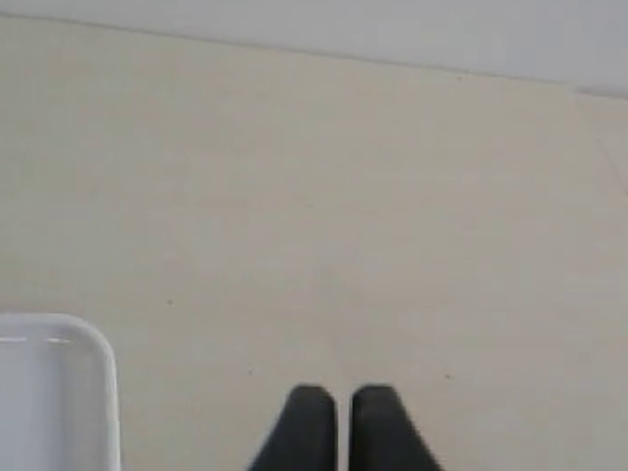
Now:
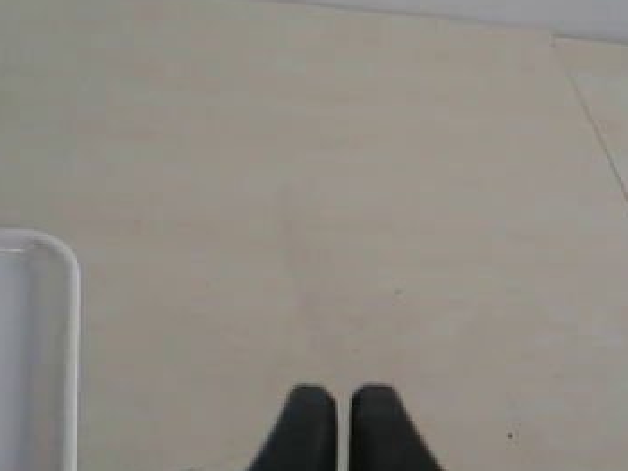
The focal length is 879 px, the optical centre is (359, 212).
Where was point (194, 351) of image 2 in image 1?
[239, 452]
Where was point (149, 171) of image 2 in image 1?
[179, 243]
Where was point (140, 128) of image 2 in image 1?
[167, 195]
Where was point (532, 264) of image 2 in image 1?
[579, 344]
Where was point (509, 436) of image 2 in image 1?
out of view
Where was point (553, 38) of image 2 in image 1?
[577, 96]
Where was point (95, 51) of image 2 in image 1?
[115, 108]
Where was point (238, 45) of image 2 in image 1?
[263, 102]
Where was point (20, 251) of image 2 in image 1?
[48, 339]
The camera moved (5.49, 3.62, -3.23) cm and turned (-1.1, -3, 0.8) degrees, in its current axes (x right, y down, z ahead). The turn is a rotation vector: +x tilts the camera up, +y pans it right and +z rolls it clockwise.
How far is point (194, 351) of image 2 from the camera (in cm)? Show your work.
In image 1: (239, 452)
Lens distortion: small
Without the rotation = (239, 452) rotated by (1.1, 3, -0.8) degrees = (289, 434)
Shift in x = 289 − 194 = 95 px
Pixels from centre = 289 − 359 = -70 px
Depth = (focal length × move right − pixels from centre × move ahead) ÷ shift = (879 × 5.49 − (-70) × (-3.23)) ÷ 95 = (4825.71 − 226.1) ÷ 95 = 4599.61 ÷ 95 = 48.4 cm
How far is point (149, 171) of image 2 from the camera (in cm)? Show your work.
In image 1: (179, 243)
Lens distortion: small
Without the rotation = (179, 243) rotated by (1.1, 3, -0.8) degrees = (227, 228)
Shift in x = 227 − 149 = 78 px
Pixels from centre = 227 − 359 = -132 px
Depth = (focal length × move right − pixels from centre × move ahead) ÷ shift = (879 × 5.49 − (-132) × (-3.23)) ÷ 78 = (4825.71 − 426.36) ÷ 78 = 4399.35 ÷ 78 = 56.4 cm
